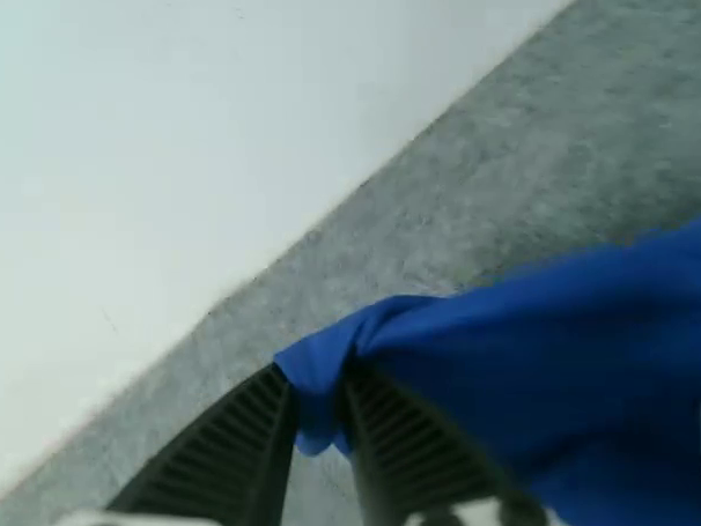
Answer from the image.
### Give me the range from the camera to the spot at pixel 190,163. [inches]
Somewhere near 11.8 inches.

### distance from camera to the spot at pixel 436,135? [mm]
Around 338 millimetres.

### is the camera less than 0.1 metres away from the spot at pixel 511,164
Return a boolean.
False

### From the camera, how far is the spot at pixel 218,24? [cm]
Depth: 25.8 centimetres.

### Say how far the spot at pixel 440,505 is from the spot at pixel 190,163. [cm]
I get 26.2 centimetres.

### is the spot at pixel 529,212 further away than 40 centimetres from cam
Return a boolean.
False

